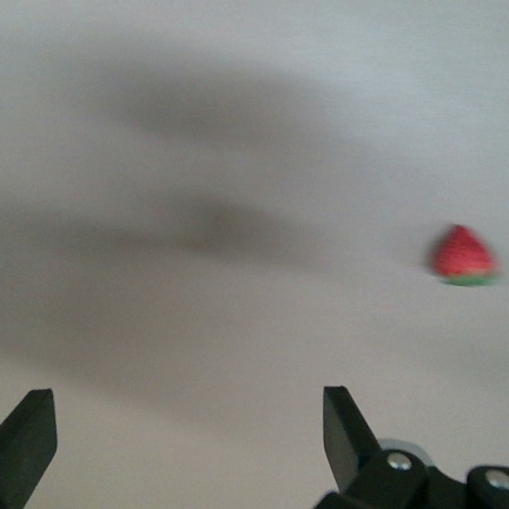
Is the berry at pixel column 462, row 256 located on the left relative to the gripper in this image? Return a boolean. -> False
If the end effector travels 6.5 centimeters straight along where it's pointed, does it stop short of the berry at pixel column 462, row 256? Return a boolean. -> True
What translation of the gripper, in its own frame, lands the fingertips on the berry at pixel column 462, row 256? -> Right by 16.0 centimeters, then up by 2.9 centimeters, then forward by 11.5 centimeters
